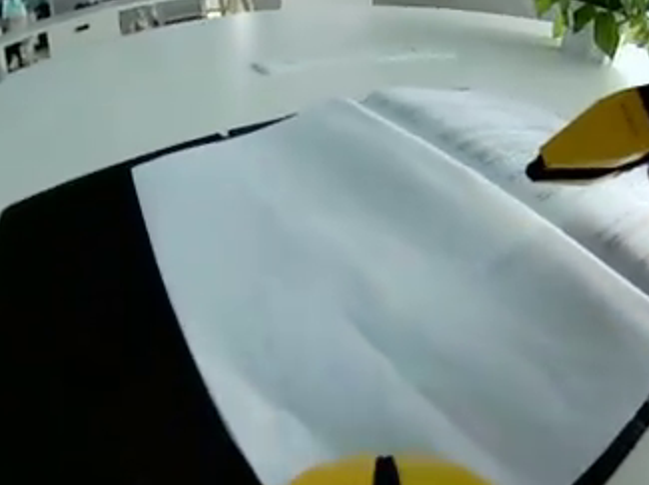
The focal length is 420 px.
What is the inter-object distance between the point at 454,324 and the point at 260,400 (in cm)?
8.0

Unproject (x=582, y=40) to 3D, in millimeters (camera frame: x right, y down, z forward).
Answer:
(526, -441, 694)

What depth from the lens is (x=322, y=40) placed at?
0.604m

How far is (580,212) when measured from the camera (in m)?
0.210

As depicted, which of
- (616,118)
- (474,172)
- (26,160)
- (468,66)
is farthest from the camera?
(468,66)

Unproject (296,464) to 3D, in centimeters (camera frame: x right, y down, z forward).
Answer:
(-1.0, 6.8, 11.7)

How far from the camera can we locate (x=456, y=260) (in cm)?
18.6

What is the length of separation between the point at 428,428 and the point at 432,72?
17.36 inches

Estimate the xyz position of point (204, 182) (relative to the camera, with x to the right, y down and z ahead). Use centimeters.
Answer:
(-7.4, -3.7, 25.1)

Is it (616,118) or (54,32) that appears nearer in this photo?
(616,118)

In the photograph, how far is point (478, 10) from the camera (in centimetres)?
256.4

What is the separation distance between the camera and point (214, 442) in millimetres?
125

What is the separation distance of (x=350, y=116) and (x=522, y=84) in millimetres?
288

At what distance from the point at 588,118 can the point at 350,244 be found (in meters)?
0.120

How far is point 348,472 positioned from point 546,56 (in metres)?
0.796

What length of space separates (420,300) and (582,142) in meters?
0.093

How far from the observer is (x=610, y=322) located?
0.150 metres

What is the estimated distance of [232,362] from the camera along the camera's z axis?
0.149 m

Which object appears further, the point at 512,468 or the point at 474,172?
the point at 474,172

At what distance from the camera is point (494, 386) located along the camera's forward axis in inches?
5.27

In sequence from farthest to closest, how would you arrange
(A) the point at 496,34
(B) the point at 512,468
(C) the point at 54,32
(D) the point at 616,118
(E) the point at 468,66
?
(C) the point at 54,32, (A) the point at 496,34, (E) the point at 468,66, (D) the point at 616,118, (B) the point at 512,468

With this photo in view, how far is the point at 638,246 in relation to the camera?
186mm
